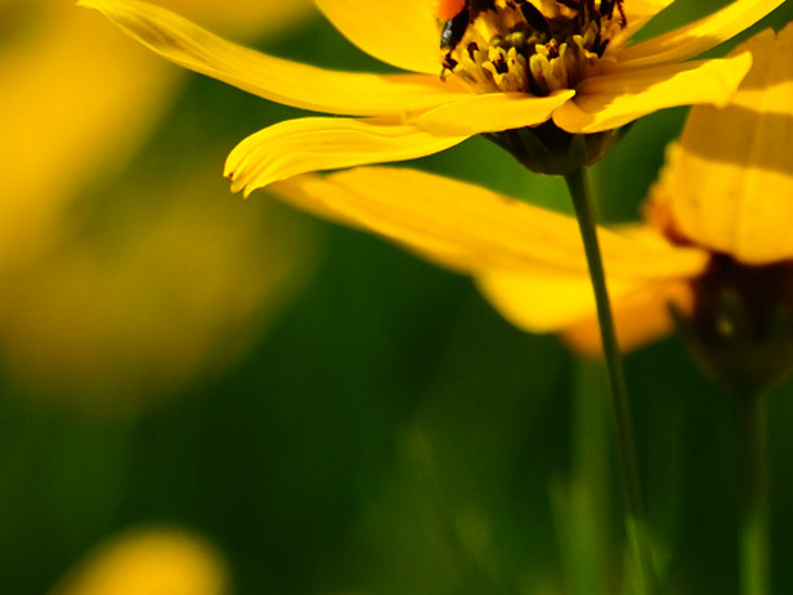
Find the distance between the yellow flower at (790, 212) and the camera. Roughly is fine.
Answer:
Maybe 186 millimetres.
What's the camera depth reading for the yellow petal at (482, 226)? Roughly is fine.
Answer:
Estimated at 185 millimetres.
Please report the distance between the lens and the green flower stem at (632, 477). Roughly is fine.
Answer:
177 millimetres or so.
